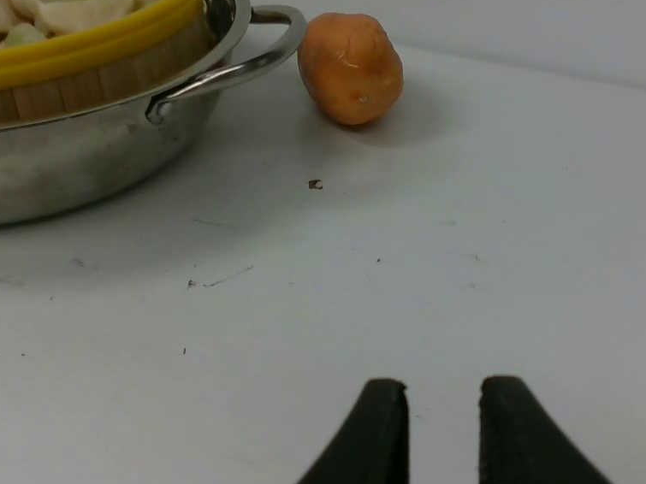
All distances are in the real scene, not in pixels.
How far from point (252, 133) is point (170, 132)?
0.281 ft

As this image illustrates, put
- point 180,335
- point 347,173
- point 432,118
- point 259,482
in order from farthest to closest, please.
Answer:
point 432,118, point 347,173, point 180,335, point 259,482

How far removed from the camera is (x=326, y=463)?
9.0 centimetres

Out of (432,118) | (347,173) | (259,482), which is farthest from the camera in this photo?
(432,118)

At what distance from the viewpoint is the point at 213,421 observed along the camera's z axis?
31.0 cm

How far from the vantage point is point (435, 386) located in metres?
0.32

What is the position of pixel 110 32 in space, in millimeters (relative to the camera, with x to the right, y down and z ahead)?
(-97, -97, 376)

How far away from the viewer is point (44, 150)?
356mm

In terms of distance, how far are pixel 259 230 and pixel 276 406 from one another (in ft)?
0.38

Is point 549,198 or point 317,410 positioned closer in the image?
point 317,410

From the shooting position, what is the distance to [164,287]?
37.1 centimetres

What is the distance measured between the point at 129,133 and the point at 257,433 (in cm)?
15.9

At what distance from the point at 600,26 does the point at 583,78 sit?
0.125 feet

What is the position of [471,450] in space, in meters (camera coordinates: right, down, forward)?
(0.057, 0.080, 0.295)

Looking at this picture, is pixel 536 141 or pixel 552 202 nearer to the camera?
pixel 552 202

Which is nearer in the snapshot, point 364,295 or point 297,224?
point 364,295

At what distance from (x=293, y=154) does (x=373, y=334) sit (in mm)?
156

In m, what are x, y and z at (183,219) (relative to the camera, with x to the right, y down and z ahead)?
(-0.071, -0.012, 0.413)

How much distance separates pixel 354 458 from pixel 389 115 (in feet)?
1.41

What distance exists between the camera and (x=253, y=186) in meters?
0.44

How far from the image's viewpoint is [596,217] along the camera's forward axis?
41.2cm

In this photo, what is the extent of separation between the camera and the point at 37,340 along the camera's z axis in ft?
1.14

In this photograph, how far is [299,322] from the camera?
351mm
